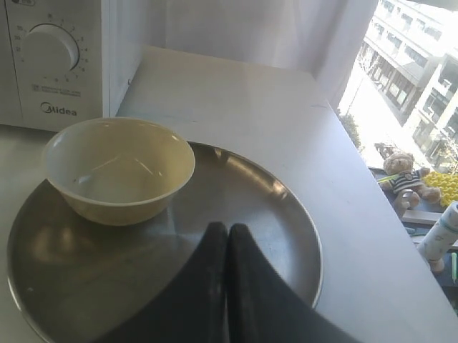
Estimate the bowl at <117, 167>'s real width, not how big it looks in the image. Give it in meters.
Somewhere near 0.121 m.

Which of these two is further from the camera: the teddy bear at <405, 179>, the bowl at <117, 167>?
That's the teddy bear.

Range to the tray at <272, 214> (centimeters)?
The tray at <272, 214> sits about 36.2 cm away.

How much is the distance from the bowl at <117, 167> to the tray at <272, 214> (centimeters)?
Around 17.0 cm, point to point.

